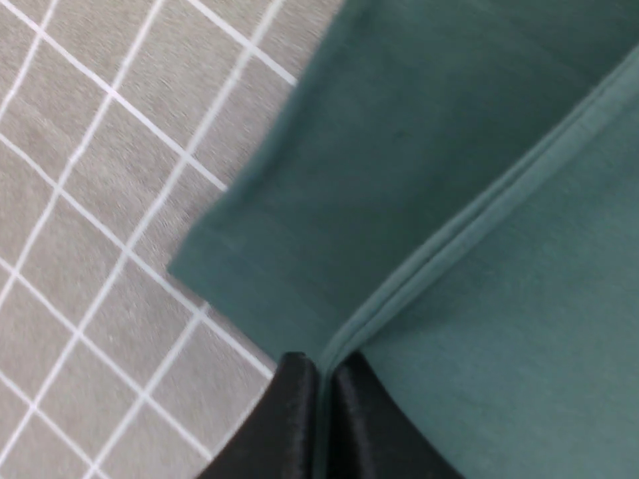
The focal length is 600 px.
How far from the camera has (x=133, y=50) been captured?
0.23 metres

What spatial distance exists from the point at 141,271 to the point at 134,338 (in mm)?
29

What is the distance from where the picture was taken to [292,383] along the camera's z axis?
99 millimetres

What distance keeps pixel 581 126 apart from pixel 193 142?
0.433 ft

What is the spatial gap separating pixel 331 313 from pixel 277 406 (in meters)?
0.12

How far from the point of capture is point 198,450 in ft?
0.80

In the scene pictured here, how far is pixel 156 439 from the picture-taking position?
25.1 cm

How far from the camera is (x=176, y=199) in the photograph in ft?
0.76

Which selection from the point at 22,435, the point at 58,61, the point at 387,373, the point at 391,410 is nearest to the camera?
the point at 391,410

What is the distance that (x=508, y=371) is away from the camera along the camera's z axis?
0.20 meters

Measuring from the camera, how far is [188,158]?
0.742ft

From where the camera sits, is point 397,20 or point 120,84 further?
point 120,84

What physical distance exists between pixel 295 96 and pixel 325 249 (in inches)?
2.15

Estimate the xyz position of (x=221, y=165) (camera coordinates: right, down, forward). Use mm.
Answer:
(-36, -27, 222)

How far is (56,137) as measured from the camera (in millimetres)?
243

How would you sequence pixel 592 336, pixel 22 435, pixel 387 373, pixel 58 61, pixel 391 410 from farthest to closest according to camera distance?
pixel 22 435 → pixel 58 61 → pixel 387 373 → pixel 592 336 → pixel 391 410

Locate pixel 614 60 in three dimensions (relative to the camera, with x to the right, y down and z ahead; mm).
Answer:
(86, -52, 178)

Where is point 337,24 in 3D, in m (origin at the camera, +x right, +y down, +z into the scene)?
(0.006, -0.071, 0.201)

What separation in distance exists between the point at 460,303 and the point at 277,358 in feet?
0.24

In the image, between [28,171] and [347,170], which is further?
[28,171]

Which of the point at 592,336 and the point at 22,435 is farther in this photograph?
the point at 22,435

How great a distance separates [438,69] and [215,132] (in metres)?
0.08

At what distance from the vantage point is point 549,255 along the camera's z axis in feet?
0.62
